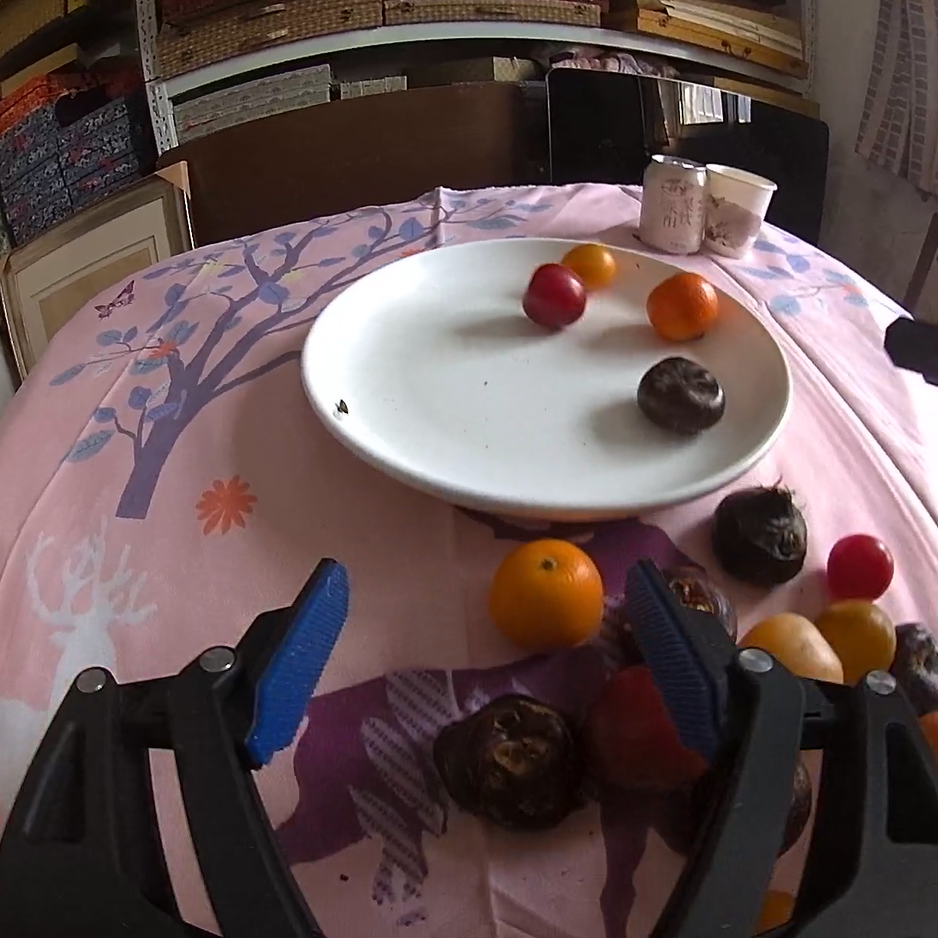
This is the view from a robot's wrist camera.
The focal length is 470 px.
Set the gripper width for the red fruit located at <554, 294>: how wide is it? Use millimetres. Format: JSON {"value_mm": 38}
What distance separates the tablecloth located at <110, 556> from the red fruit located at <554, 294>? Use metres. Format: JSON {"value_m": 0.283}
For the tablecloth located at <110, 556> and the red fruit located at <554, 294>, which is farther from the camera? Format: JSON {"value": "red fruit"}
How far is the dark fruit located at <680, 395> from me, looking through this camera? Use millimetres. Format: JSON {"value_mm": 199}
